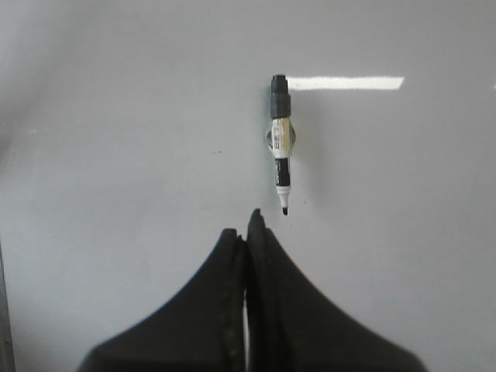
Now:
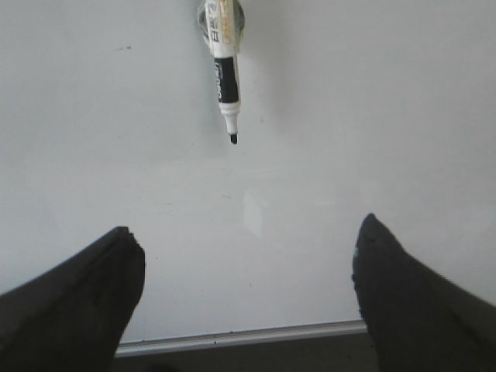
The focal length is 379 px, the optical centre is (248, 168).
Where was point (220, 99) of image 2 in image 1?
[277, 184]
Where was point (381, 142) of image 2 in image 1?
[394, 223]
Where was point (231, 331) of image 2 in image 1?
out of view
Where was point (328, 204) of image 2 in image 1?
[356, 272]
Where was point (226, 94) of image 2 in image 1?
[282, 180]
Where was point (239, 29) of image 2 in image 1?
[292, 142]
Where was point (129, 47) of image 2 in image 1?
[219, 151]
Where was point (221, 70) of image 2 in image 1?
[279, 165]
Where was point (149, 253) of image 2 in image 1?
hidden
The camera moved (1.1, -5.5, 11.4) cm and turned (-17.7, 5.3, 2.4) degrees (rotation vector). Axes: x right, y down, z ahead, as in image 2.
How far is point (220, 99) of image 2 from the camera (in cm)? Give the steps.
In image 1: (277, 184)
Lens distortion: small
With the camera's turn undone = (277, 184) rotated by (17.7, -5.3, -2.4) degrees = (240, 64)
Parallax in y = 64 - 99 = -35 px
Pixels from centre = 64 - 168 = -104 px
Depth = (focal length * move down - pixels from centre * move ahead) / parallax = (379 * (-5.5) - (-104) * 11.4) / (-35) = (-2084.5 - (-1185.6)) / (-35) = -898.9 / (-35) = 25.7 cm
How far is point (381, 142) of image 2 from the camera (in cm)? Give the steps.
In image 1: (394, 223)
Lens distortion: small
With the camera's turn undone = (394, 223) rotated by (17.7, -5.3, -2.4) degrees = (355, 100)
Parallax in y = 100 - 142 = -42 px
Pixels from centre = 100 - 168 = -68 px
Depth = (focal length * move down - pixels from centre * move ahead) / parallax = (379 * (-5.5) - (-68) * 11.4) / (-42) = (-2084.5 - (-775.2)) / (-42) = -1309.3 / (-42) = 31.2 cm
